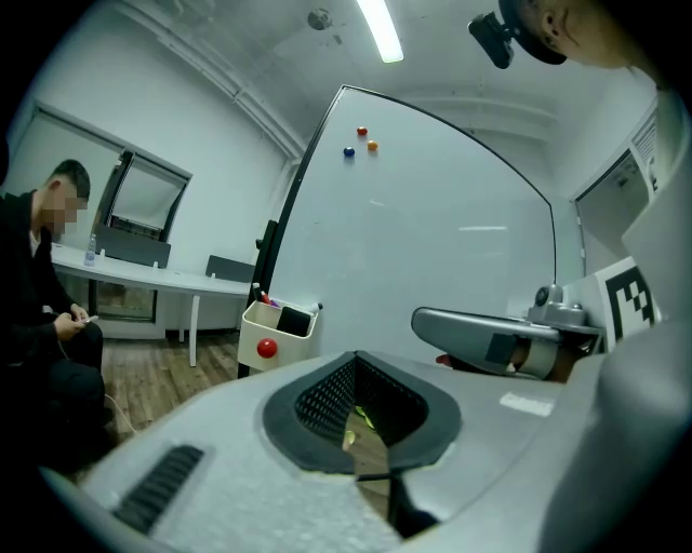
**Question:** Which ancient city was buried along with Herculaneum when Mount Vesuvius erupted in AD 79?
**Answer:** Pompeii

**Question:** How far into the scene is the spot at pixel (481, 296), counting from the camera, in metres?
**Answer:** 0.39 meters

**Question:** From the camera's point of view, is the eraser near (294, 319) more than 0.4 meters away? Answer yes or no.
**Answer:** No

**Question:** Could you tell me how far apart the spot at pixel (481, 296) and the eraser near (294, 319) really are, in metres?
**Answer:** 0.49 meters

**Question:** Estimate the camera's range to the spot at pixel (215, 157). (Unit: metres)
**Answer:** 1.28 meters

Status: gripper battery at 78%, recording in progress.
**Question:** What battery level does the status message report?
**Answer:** 78%

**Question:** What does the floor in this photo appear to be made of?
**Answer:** Wood or wood-look planks

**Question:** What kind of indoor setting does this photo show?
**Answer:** An office or meeting room

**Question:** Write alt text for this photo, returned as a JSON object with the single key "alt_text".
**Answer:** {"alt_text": "Fisheye view of a whiteboard with three coloured magnets and a cream holder of markers, with a seated person in dark clothes at the left."}

